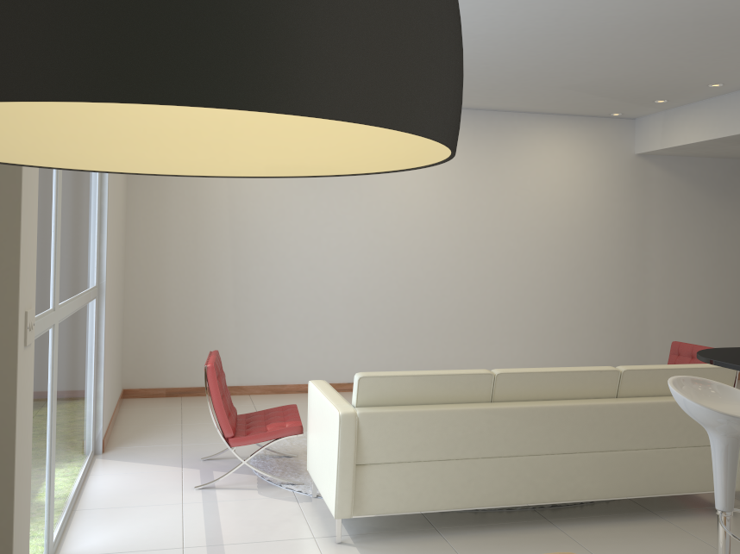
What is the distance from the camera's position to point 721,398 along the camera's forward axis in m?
3.63

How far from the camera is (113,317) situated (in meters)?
6.54

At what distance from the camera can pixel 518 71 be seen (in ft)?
22.2

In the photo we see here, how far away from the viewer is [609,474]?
450 cm

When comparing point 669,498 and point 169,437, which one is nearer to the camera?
point 669,498

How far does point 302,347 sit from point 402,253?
4.96 ft

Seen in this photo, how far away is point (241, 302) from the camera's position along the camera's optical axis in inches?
320

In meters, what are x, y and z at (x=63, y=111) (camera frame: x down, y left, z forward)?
(-0.22, 0.41, 1.00)

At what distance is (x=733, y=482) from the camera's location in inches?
136

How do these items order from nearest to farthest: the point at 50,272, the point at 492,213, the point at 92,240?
1. the point at 50,272
2. the point at 92,240
3. the point at 492,213

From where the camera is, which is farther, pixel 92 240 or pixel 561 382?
pixel 92 240

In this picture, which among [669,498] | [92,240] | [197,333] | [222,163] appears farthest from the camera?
[197,333]

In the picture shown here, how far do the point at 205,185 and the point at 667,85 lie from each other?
15.5 feet

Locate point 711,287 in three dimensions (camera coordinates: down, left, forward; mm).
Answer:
(124, -4226, 9517)

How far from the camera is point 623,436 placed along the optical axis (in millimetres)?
4462

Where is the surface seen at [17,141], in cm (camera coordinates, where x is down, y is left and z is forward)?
(-17, 44, 95)

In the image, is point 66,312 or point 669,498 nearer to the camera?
point 66,312

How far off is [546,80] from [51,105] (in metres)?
6.70

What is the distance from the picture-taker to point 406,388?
13.7 feet

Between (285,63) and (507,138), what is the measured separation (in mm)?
8530

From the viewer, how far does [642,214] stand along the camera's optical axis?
9244 millimetres

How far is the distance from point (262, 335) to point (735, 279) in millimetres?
5910

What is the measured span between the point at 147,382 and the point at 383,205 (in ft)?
10.2
